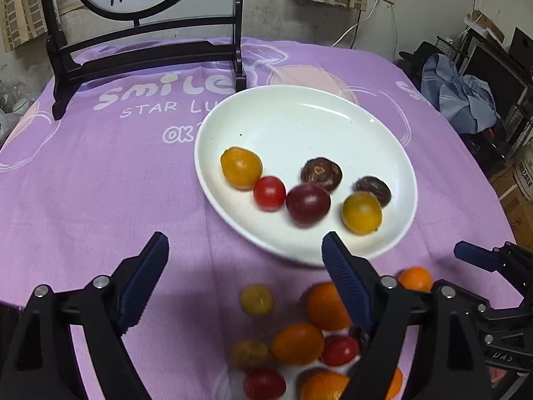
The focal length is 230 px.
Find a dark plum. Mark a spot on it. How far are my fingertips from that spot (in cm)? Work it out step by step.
Where the fingertips would meet: pixel (244, 235), depth: about 13.1 cm
Dark plum: pixel (308, 204), depth: about 18.8 cm
Forward = object depth - fingertip depth = 18.8 - 13.1 = 5.7 cm
Right of the fingertips: about 5.4 cm
Down from the fingertips: about -1.0 cm
Distance = sqrt(forward^2 + right^2 + down^2) = sqrt(5.7^2 + 5.4^2 + (-1.0)^2) = 7.9 cm
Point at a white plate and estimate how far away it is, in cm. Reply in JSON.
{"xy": [304, 108], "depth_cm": 31.4}
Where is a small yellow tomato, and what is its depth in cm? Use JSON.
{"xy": [257, 299], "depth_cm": 15.2}
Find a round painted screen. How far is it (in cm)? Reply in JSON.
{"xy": [143, 52], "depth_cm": 34.3}
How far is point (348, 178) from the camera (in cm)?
24.9
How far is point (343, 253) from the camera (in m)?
0.091
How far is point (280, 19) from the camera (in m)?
0.857
